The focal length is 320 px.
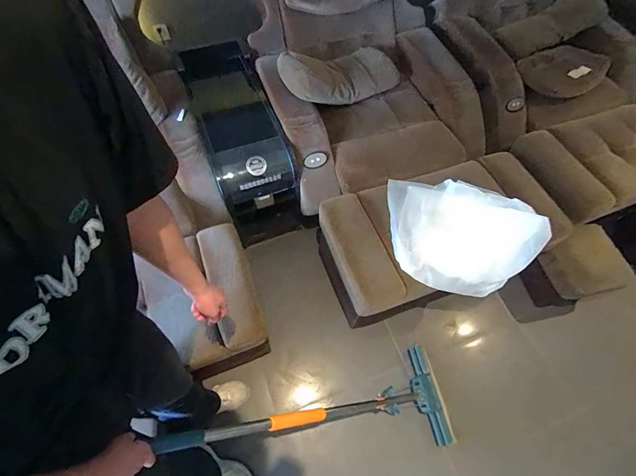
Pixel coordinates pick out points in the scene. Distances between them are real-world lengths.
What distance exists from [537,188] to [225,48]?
1486mm

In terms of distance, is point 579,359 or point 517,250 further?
point 579,359

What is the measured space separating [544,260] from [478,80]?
2.876 ft

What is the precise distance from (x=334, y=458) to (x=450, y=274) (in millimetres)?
989

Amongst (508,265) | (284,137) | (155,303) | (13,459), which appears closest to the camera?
(13,459)

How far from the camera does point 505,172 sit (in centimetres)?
136.5

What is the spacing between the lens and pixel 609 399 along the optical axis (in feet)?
4.687

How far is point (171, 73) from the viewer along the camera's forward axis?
54.23 inches

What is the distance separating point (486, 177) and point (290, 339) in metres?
1.126

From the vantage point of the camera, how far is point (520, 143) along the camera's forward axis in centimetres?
149.4

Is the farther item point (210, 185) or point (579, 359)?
point (579, 359)

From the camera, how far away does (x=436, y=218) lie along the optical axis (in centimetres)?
120.6

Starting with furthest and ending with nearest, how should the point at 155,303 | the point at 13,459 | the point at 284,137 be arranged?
1. the point at 284,137
2. the point at 155,303
3. the point at 13,459

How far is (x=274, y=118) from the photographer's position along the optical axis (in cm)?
134.6

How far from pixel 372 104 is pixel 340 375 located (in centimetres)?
125.2

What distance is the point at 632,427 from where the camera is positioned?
1368 mm

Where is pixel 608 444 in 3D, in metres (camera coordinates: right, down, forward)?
(1.232, 0.876, 1.353)

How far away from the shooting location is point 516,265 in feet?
3.733

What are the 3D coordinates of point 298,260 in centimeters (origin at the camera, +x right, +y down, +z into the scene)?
(-10.1, 11.5, 163.9)

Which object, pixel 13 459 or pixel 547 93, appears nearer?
pixel 13 459

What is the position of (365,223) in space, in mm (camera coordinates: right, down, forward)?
(181, -54, 1224)

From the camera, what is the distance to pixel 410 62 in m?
1.587

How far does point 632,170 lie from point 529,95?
0.550m
